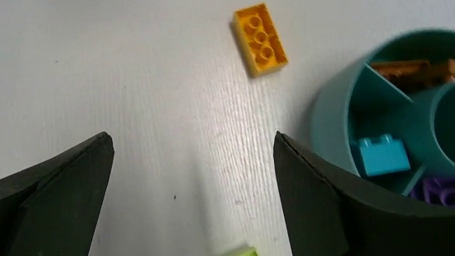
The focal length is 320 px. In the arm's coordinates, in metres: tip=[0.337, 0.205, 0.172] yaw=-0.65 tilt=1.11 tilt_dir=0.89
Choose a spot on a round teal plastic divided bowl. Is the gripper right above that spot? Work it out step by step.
Round teal plastic divided bowl: pixel (358, 104)
Going straight down, the gripper lands at: (187, 159)
Error right in the picture ≈ 0.143 m
Error up in the picture ≈ 0.045 m
Picture right, in the arm's axes = (cos(yaw), sin(yaw)) = (cos(-0.65), sin(-0.65)) = (0.796, -0.605)
Picture up, in the arm's axes = (-sin(yaw), cos(yaw)) = (0.605, 0.796)
Move = error right × picture right + error up × picture up = 0.143 × (0.796, -0.605) + 0.045 × (0.605, 0.796) = (0.141, -0.051) m
Goal = tip + move = (0.337, 0.205) + (0.141, -0.051) = (0.478, 0.154) m
Distance to move = √(0.141² + (-0.051)²) = 0.150 m
Lined up (within 0.02 m)? 0.150 ≥ 0.02, so no
